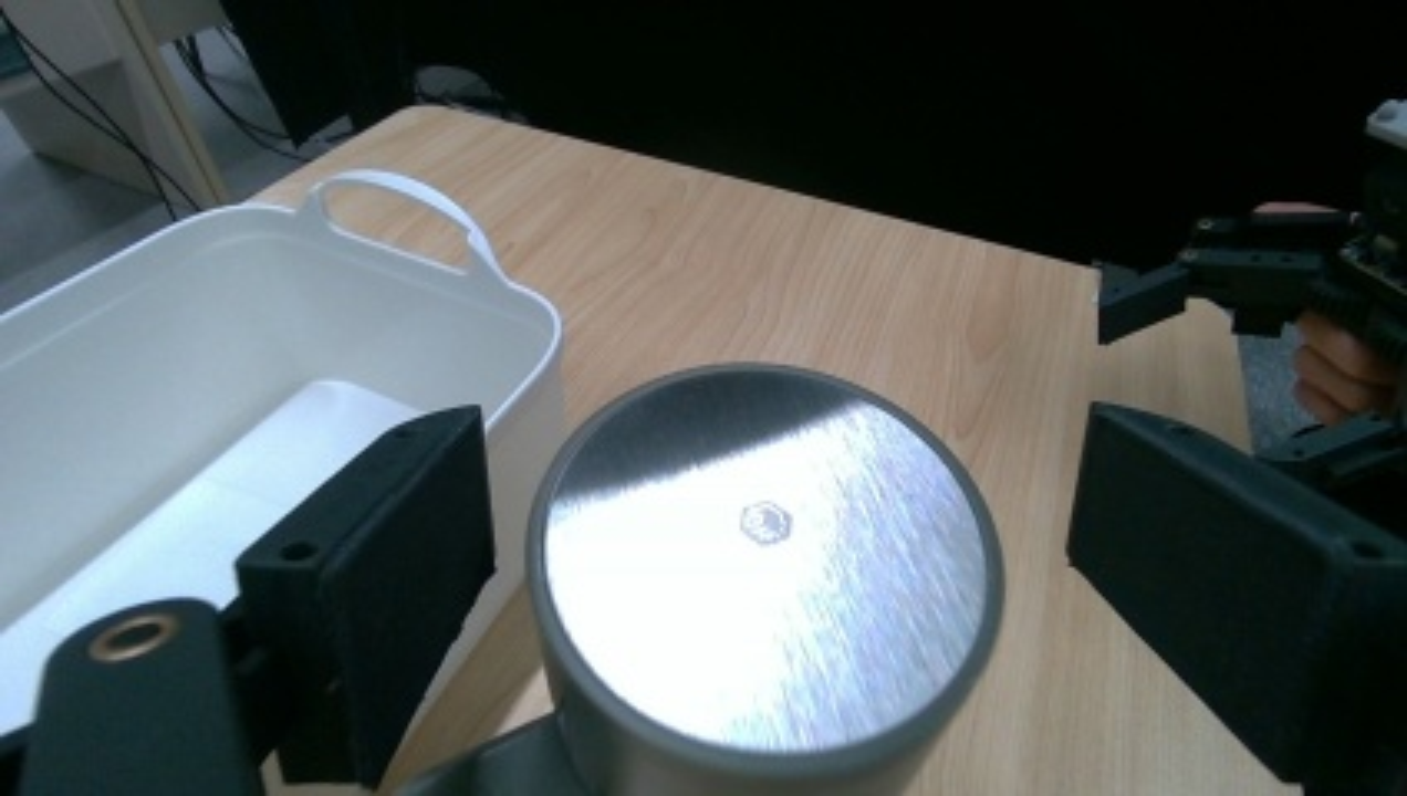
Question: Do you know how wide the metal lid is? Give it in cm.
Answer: Roughly 5.2 cm

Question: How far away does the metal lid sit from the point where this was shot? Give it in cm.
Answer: Roughly 8.4 cm

